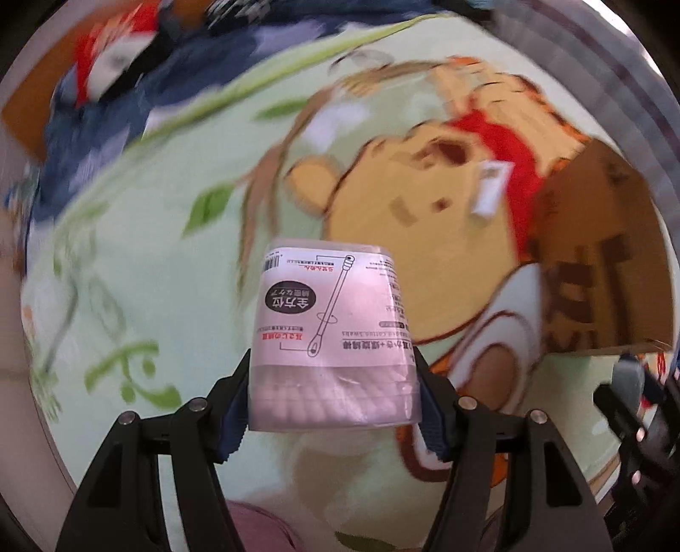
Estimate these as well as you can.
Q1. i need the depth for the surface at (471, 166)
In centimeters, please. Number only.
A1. 28.9

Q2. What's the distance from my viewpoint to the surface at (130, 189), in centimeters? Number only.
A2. 30.5

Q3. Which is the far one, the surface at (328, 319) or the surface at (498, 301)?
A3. surface at (498, 301)

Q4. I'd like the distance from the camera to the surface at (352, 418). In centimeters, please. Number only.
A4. 7.9

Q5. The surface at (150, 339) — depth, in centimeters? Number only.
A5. 25.2

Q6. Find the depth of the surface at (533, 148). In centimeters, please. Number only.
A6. 30.7

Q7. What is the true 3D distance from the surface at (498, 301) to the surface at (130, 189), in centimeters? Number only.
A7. 54.5

